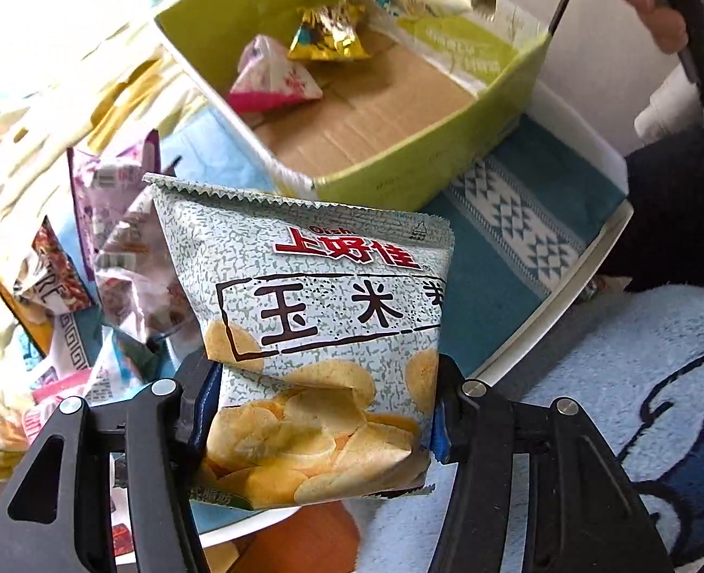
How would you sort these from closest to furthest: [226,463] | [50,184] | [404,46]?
[226,463] → [404,46] → [50,184]

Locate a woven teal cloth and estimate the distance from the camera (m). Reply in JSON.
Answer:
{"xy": [510, 233], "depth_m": 0.292}

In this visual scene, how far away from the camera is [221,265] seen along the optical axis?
0.083 metres

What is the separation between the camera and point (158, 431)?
0.204 feet

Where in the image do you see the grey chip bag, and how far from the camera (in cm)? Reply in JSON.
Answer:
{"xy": [321, 341], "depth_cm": 8.2}

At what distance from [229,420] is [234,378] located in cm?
1.1

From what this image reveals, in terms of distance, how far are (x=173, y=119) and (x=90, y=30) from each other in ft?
3.082

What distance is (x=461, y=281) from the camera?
0.283 meters

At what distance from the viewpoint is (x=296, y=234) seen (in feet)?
0.305

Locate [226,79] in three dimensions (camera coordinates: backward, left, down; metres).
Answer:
(-0.328, 0.150, -0.248)

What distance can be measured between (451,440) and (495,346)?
0.716ft

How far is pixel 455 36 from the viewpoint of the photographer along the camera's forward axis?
0.266 m

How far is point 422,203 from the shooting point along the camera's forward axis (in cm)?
27.7

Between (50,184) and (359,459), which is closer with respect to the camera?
(359,459)

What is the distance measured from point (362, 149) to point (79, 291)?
0.337m

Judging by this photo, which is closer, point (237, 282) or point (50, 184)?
point (237, 282)

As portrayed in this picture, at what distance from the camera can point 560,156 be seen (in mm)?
305

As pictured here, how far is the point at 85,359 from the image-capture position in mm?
279

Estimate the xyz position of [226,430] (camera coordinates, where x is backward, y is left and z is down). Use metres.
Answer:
(-0.071, 0.029, 0.036)

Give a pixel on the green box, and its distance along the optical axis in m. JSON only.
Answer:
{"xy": [429, 163], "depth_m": 0.211}
